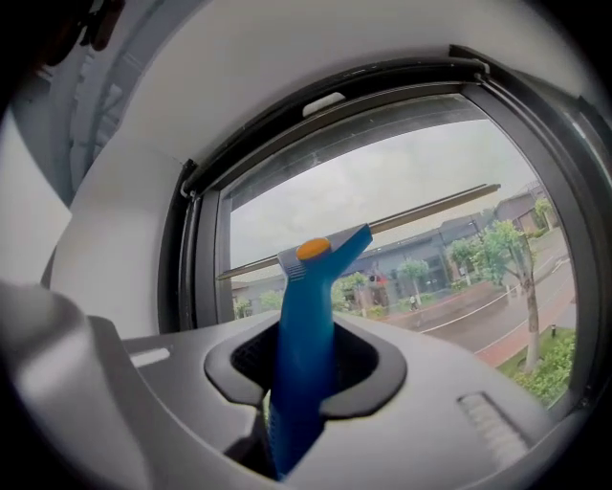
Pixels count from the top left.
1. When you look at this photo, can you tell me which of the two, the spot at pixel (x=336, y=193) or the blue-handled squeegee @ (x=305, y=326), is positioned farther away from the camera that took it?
The spot at pixel (x=336, y=193).
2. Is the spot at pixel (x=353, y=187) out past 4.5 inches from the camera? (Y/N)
Y.
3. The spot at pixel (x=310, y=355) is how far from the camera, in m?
0.066 meters.
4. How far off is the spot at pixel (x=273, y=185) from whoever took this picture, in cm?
33.3 centimeters.
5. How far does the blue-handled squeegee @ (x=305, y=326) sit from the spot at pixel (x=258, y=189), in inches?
14.0 inches.
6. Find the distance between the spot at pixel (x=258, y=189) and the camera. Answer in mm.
350 millimeters.
